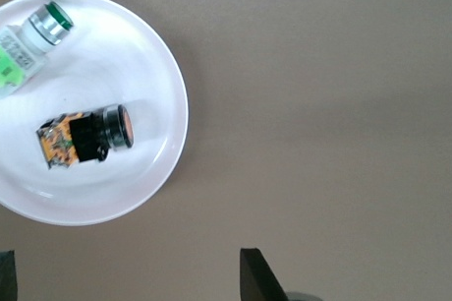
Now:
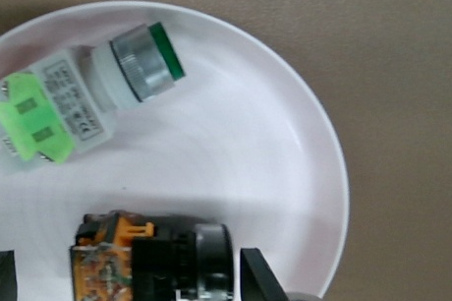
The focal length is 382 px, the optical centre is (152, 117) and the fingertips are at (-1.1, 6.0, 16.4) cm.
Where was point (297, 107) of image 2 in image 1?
[144, 32]
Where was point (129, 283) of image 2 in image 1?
[71, 143]
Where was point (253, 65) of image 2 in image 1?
[113, 13]
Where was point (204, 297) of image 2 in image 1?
[113, 141]
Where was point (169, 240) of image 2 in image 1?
[88, 116]
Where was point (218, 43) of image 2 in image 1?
[91, 5]
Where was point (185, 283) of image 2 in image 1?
[101, 136]
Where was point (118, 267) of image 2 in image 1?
[64, 135]
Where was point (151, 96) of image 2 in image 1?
[58, 41]
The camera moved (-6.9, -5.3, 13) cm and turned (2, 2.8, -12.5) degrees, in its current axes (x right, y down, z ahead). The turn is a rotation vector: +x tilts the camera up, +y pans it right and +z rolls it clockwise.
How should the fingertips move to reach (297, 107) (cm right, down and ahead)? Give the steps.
Same point in image 1: (144, 32)
Lens distortion: small
Corrected for the turn = (144, 32) rotated by (-2, -2.8, 12.5) degrees = (143, 44)
Shift in x = 143 - 297 = -154 px
Pixels from centre = 143 - 152 = -9 px
Depth = (focal length * move right - pixels from centre * move ahead) / shift = (382 * (-6.9) - (-9) * 13) / (-154) = (-2635.8 - (-117)) / (-154) = -2518.8 / (-154) = 16.4 cm
Right of the camera = (x - centre x) * depth / focal length = (297 - 152) * 16.4 / 382 = 6.2 cm
Down from the camera = (y - centre y) * depth / focal length = (107 - 117) * 16.4 / 382 = -0.4 cm
Offset = (right, down, depth) - fingertips = (6.2, -0.4, 16.4) - (-1.1, 6.0, 16.4) = (7.3, -6.4, 0.0) cm
Between the fingers? no
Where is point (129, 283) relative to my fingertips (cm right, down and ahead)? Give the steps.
Same point in image 1: (71, 143)
Lens distortion: small
Corrected for the turn = (71, 143) rotated by (-2, -2.8, 12.5) degrees = (46, 136)
Shift in y = 136 - 283 = -147 px
Pixels from centre = 136 - 117 = 19 px
Depth = (focal length * move down - pixels from centre * move ahead) / shift = (382 * (-5.3) - 19 * 13) / (-147) = (-2024.6 - 247) / (-147) = -2271.6 / (-147) = 15.5 cm
Right of the camera = (x - centre x) * depth / focal length = (129 - 152) * 15.5 / 382 = -0.9 cm
Down from the camera = (y - centre y) * depth / focal length = (283 - 117) * 15.5 / 382 = 6.7 cm
Offset = (right, down, depth) - fingertips = (-0.9, 6.7, 15.5) - (-1.1, 6.0, 16.4) = (0.2, 0.7, -0.9) cm
Between the fingers? yes
